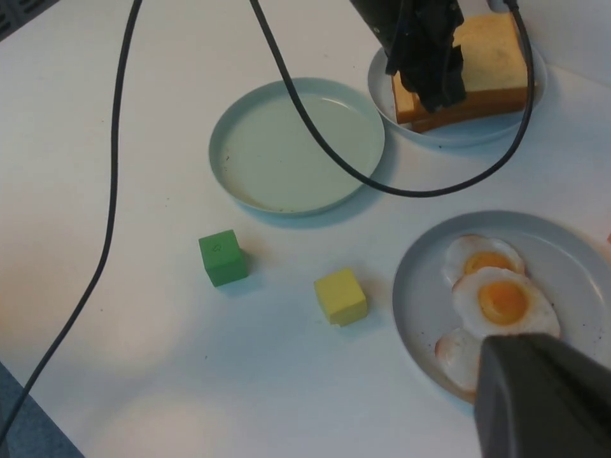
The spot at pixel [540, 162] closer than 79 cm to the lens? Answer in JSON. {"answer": true}
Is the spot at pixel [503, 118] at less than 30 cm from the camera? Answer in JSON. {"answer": false}
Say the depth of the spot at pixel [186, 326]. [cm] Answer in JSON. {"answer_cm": 52.5}
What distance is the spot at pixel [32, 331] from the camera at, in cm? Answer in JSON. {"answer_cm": 53.9}
